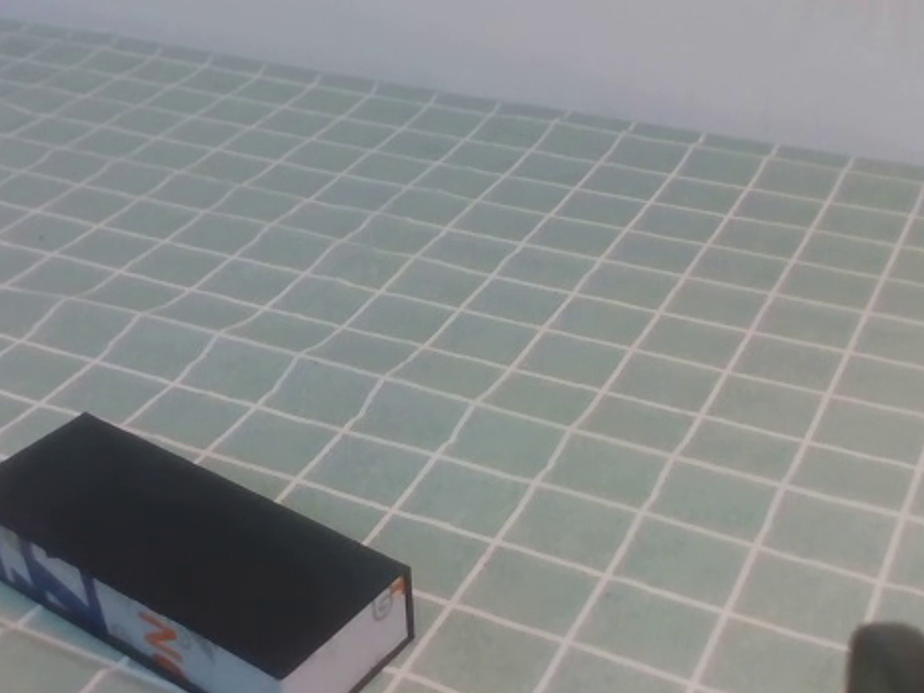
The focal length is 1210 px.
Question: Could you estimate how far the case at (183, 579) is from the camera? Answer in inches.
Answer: 17.3

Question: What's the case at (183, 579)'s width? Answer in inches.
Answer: 3.0

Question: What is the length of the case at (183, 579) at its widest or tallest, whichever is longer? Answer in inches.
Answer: 6.8

